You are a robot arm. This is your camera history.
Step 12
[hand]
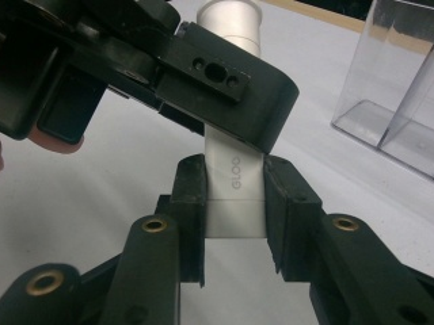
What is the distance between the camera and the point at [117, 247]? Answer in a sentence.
The estimated depth of the point at [117, 247] from the camera is 17.2 cm.

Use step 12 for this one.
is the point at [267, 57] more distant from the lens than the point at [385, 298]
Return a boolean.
True

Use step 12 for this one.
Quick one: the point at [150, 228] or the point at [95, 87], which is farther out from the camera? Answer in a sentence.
As for the point at [95, 87] and the point at [150, 228], the farther away is the point at [95, 87].

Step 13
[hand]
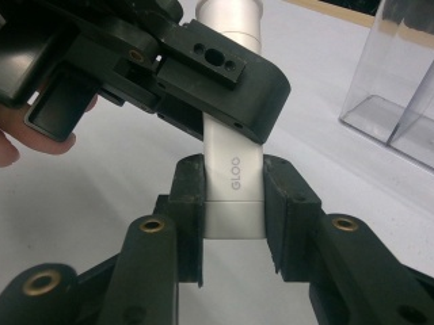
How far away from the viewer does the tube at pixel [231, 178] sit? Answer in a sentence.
Relative to the camera, the tube at pixel [231, 178] sits at a depth of 8.9 cm.

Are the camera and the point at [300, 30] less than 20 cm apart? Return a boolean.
False

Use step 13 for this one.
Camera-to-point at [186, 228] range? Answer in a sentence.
The distance from the camera to the point at [186, 228] is 7.2 cm.

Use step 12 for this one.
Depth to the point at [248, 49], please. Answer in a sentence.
The point at [248, 49] lies at roughly 9.0 cm from the camera.

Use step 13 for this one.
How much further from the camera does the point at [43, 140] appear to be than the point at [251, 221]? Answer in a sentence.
From the viewpoint, the point at [43, 140] is farther than the point at [251, 221] by approximately 3.0 cm.

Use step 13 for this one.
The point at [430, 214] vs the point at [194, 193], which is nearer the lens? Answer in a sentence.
Between the point at [430, 214] and the point at [194, 193], the one more in the foreground is the point at [194, 193].

